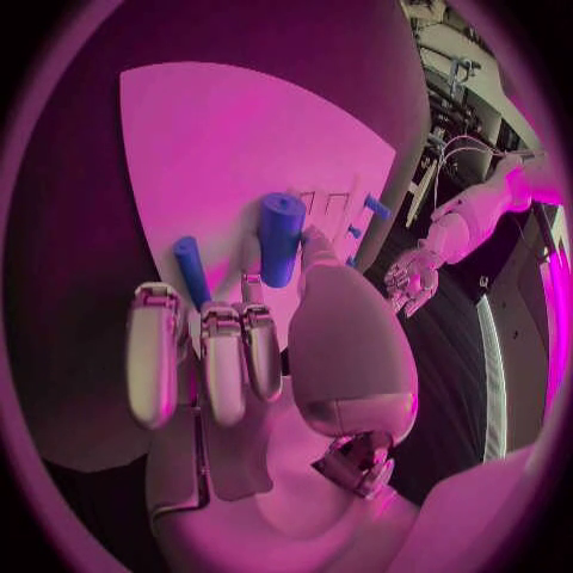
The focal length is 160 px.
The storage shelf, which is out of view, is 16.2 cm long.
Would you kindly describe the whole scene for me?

A wide, round view with a strong magenta tint looks along a robotic hand that is holding a blue cylinder over a light-coloured panel. Several other blue pieces are around the panel, and another robotic arm and hand reach in from the right. Cables and equipment can be seen in the background at the upper right.

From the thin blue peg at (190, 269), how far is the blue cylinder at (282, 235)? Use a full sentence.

From the thin blue peg at (190, 269) to the blue cylinder at (282, 235) it is 6.6 centimetres.

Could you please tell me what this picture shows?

A robotic hand is holding a blue cylinder between its fingers above a pale, pink-tinted board, with other blue pieces nearby and a second robotic arm to the right.

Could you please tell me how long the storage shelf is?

The storage shelf is 16.2 cm long.

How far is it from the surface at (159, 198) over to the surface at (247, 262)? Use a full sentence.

A straight line from the surface at (159, 198) to the surface at (247, 262) would be 7.4 centimetres long.

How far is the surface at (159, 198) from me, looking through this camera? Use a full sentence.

The estimated depth of the surface at (159, 198) from the camera is 6.9 centimetres.

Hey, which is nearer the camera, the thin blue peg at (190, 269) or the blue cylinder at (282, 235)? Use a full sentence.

Looking at the thin blue peg at (190, 269) and the blue cylinder at (282, 235), what sits nearer the lens is the thin blue peg.

